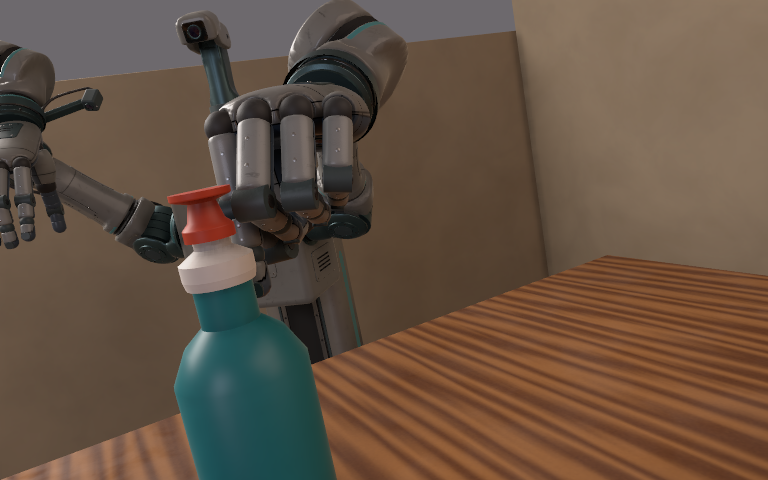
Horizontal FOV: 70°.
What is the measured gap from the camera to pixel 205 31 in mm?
956

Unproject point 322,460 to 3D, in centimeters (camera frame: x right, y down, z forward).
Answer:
(-2.8, 9.9, 24.7)

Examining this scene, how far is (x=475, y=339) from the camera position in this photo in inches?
18.14

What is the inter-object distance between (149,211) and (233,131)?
0.929 m

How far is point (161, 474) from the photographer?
344 millimetres

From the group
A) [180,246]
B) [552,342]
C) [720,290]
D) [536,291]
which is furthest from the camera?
[180,246]

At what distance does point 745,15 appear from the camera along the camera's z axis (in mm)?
1618

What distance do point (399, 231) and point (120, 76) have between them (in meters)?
1.141

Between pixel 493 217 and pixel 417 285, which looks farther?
pixel 493 217

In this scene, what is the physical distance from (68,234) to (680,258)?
2.086m

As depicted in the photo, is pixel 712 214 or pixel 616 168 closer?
pixel 712 214

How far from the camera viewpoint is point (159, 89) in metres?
1.801

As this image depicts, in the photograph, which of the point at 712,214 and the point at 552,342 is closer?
the point at 552,342

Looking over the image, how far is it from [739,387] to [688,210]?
1837 mm

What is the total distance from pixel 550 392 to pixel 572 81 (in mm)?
2127

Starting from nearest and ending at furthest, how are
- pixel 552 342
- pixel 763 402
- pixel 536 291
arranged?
pixel 763 402 → pixel 552 342 → pixel 536 291

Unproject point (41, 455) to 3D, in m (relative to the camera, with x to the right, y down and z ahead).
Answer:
(-1.078, 0.678, 1.732)

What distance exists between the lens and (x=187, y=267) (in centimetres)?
22.7

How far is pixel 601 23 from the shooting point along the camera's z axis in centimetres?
205.0

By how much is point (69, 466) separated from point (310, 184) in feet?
0.929

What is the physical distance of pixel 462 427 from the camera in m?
0.332

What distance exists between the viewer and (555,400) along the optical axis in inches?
13.50

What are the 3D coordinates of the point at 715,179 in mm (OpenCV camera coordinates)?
(1095, -200, 1819)
